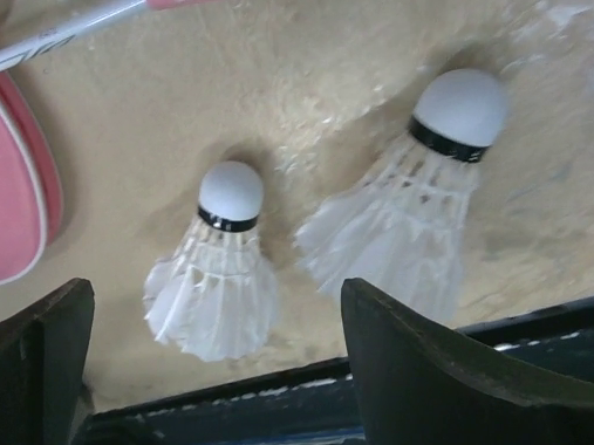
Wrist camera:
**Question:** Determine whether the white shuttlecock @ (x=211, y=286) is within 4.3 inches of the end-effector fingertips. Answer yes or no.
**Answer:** yes

